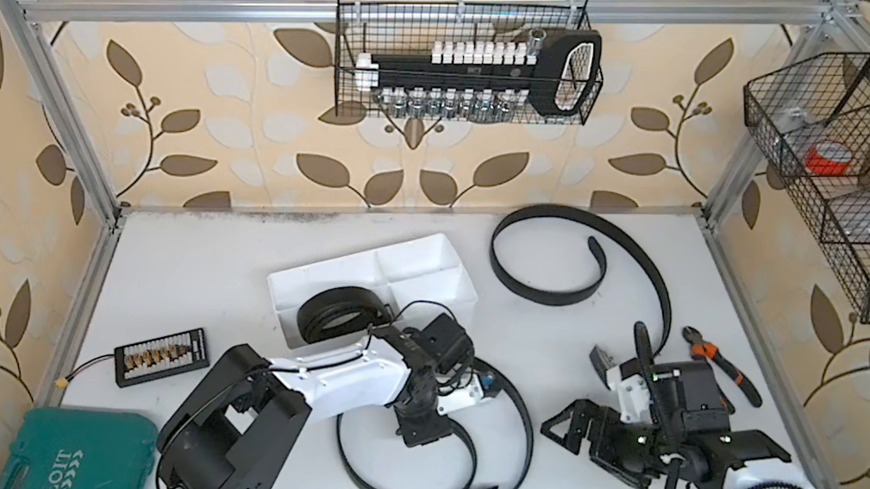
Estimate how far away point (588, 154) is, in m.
1.164
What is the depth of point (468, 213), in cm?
124.3
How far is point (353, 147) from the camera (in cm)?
114.8
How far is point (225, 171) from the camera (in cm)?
119.2
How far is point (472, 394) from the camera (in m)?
0.862
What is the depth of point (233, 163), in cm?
118.5
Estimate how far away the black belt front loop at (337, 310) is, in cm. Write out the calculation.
True span ≈ 13.8 cm
Endpoints: (296, 325), (378, 296)
Span in the image = √((378 - 296)² + (325 - 296)²) = 87 px
Focal length ≈ 630 px
Depth = focal length × true span / span in the image = 630 × 13.8 / 87 = 99.9 cm
